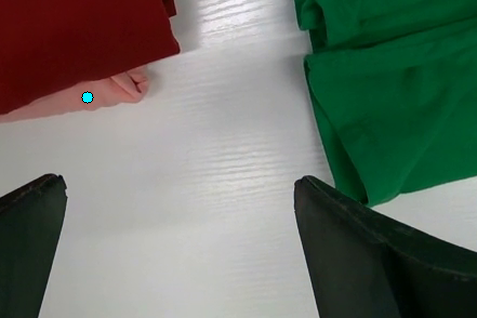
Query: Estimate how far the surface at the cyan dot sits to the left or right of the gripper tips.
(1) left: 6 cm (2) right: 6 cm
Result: 1
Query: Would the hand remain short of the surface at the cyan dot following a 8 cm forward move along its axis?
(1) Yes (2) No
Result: 1
